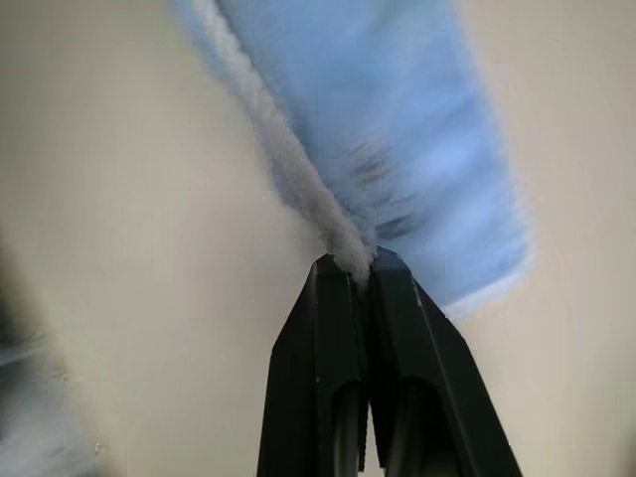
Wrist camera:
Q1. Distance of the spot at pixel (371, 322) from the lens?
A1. roughly 2.8 inches

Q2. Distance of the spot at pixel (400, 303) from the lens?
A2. roughly 2.7 inches

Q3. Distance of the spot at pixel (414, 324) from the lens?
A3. roughly 2.6 inches

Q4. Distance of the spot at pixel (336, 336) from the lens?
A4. roughly 2.5 inches

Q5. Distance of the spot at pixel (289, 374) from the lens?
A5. roughly 2.4 inches

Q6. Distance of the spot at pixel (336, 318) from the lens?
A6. roughly 2.6 inches

